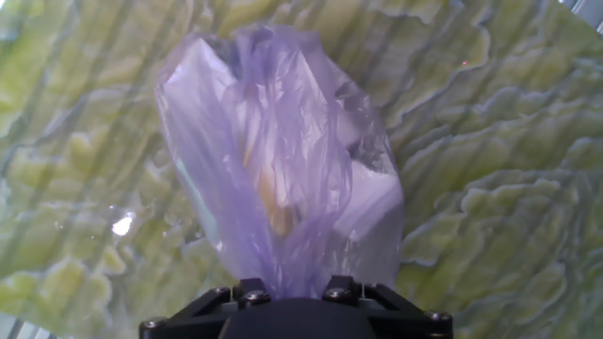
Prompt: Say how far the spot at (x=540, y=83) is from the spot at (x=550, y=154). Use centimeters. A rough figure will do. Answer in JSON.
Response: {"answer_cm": 9}

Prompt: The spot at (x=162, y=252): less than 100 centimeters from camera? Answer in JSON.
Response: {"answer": true}

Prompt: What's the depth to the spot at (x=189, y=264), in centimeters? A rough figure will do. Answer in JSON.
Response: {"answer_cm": 49}

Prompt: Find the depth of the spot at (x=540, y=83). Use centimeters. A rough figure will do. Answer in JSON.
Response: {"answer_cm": 48}

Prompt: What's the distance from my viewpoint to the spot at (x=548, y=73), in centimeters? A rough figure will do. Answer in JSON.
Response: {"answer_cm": 48}

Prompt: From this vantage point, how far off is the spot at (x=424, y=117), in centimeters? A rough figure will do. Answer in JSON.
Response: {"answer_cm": 47}

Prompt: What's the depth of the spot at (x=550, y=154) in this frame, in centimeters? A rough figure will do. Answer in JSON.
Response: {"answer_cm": 50}

